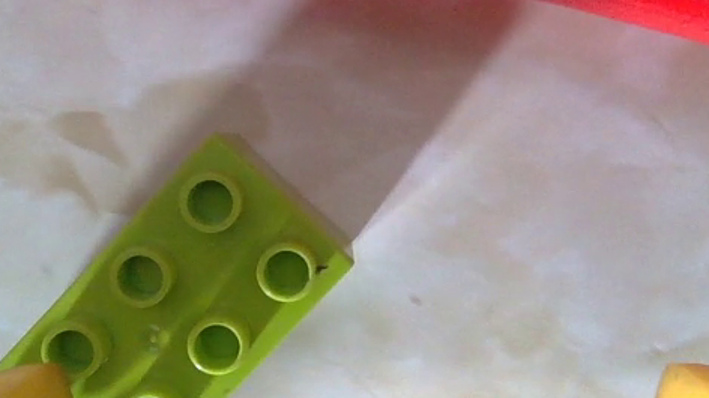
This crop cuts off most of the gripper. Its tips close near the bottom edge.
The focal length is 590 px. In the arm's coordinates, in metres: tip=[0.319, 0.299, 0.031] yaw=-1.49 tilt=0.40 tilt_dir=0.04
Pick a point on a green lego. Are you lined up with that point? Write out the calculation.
Green lego: pixel (181, 316)
Spot straight below the gripper: (363, 344)
Offset right in the picture ≈ -0.031 m
Offset up in the picture ≈ 0.011 m
Picture right, in the arm's axes = (cos(yaw), sin(yaw)) = (cos(-1.49), sin(-1.49)) = (0.081, -0.997)
Picture up, in the arm's axes = (-sin(yaw), cos(yaw)) = (0.997, 0.081)
Move = offset right · picture right + offset up · picture up = -0.031 · (0.081, -0.997) + 0.011 · (0.997, 0.081) = (0.008, 0.032) m
Target = tip + move = (0.319, 0.299) + (0.008, 0.032) = (0.327, 0.331) m
Distance to move = √(0.008² + 0.032²) = 0.033 m
Lined up (within 0.02 m)? 0.033 ≥ 0.02, so no
